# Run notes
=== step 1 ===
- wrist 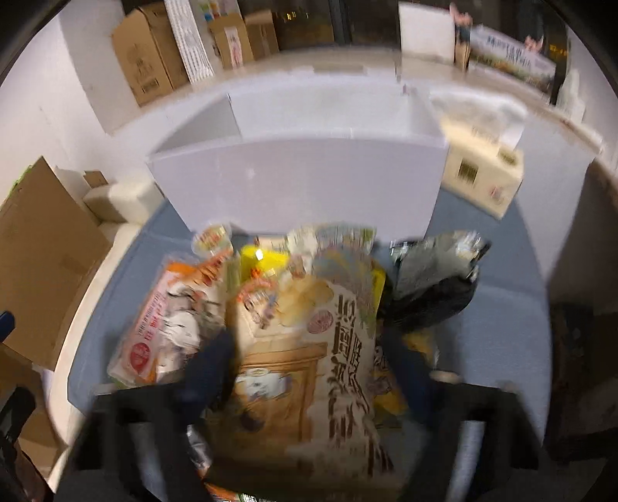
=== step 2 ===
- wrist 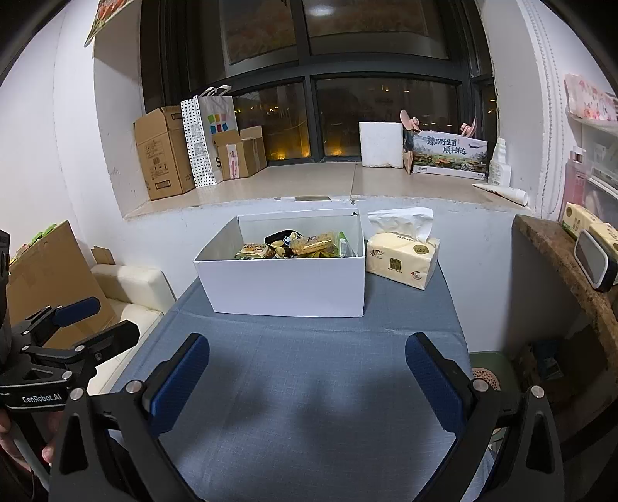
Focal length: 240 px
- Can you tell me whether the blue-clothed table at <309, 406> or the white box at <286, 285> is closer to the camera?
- The blue-clothed table is nearer.
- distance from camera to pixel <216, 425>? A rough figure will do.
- Around 25 centimeters.
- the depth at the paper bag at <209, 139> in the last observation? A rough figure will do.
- The depth is 81 centimeters.
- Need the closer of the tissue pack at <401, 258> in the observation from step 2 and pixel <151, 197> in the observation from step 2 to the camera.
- The tissue pack at <401, 258> in the observation from step 2 is nearer the lens.
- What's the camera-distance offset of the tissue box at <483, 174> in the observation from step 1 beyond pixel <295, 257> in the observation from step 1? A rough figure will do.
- The tissue box at <483, 174> in the observation from step 1 is 7 centimeters farther back.
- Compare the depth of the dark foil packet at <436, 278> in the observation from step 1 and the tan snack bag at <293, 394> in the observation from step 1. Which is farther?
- It would be the dark foil packet.
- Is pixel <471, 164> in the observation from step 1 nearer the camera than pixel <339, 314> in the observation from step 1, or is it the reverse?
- Pixel <339, 314> in the observation from step 1 is nearer.
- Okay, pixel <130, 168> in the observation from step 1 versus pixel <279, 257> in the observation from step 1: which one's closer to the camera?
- Closer: pixel <279, 257> in the observation from step 1
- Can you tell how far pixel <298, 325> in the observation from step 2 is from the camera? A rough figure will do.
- 39 centimeters or so.
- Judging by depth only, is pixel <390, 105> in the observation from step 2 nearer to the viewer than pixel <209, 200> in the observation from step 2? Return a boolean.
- false
